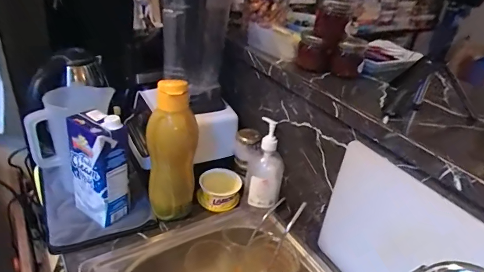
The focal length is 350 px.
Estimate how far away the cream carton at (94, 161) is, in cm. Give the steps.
Opposite edges: (95, 109), (105, 227)
Real size ≈ 20.8 cm
Apparent size = √((105 - 95)² + (227 - 109)²) = 118 px
Depth = focal length × real size / apparent size = 350 × 20.8 / 118 = 61.7 cm
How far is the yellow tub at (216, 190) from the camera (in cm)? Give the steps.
Opposite edges: (196, 194), (240, 194)
Real size ≈ 9.4 cm
Apparent size = 240 - 196 = 44 px
Depth = focal length × real size / apparent size = 350 × 9.4 / 44 = 74.8 cm
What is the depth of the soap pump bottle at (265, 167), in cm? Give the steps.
Opposite edges: (274, 120), (258, 207)
Real size ≈ 17.9 cm
Apparent size = √((274 - 258)² + (207 - 120)²) = 88 px
Depth = focal length × real size / apparent size = 350 × 17.9 / 88 = 71.2 cm
